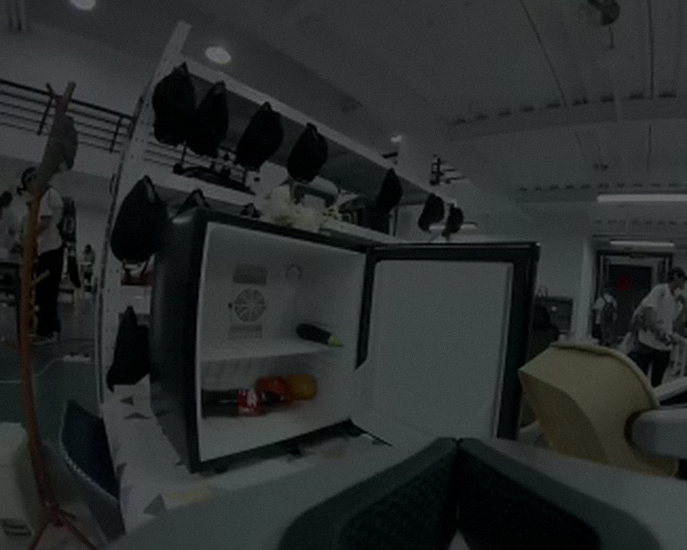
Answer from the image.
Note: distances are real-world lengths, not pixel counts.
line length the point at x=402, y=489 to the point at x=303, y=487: 1 in
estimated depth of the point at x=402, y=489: 3 in
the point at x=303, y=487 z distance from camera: 3 in
